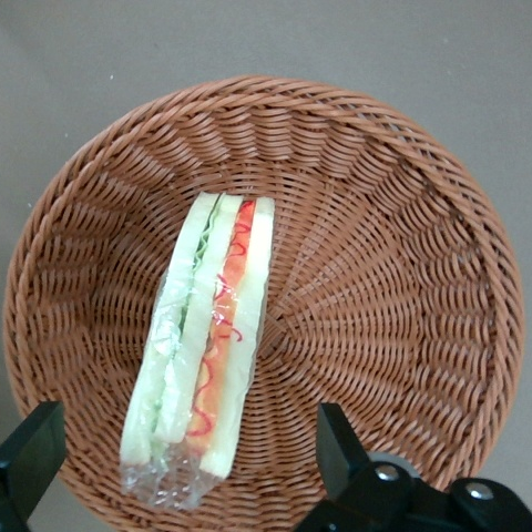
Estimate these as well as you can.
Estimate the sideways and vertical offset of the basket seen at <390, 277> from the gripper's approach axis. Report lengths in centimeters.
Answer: Right 11.8 centimeters; up 3.0 centimeters
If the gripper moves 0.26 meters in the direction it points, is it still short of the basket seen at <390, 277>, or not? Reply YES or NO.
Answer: NO
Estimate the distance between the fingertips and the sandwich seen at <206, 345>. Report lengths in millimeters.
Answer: 38 millimeters
